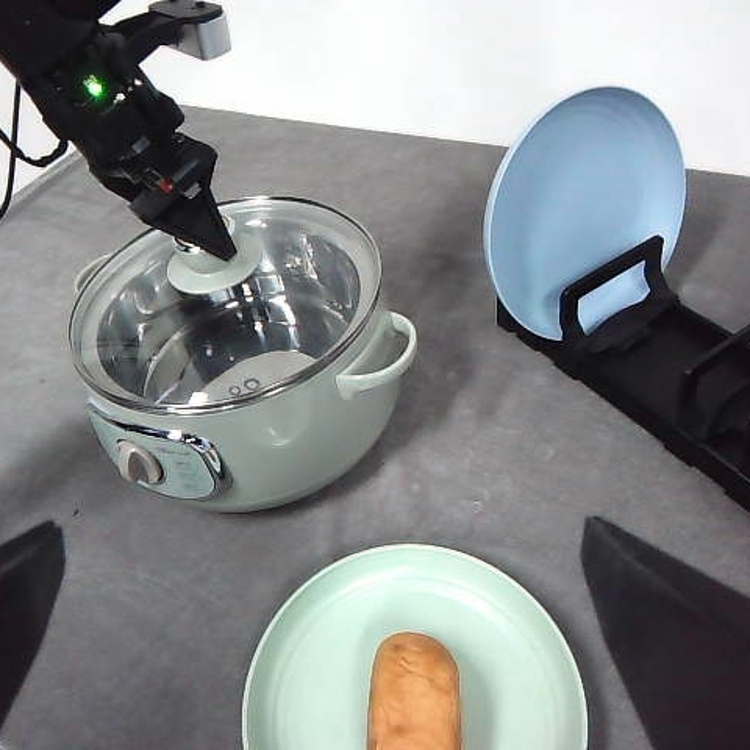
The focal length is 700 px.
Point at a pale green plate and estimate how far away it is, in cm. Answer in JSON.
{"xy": [310, 658], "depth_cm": 46.0}
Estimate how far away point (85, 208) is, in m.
0.935
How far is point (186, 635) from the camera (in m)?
0.494
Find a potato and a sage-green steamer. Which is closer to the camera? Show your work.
Potato: at (414, 688), depth ≈ 39.8 cm
Sage-green steamer: at (280, 446), depth ≈ 48.1 cm
Compare the depths: 39.8 < 48.1
Closer: potato
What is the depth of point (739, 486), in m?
0.484
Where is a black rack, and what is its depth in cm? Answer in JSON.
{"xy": [700, 392], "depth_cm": 54.1}
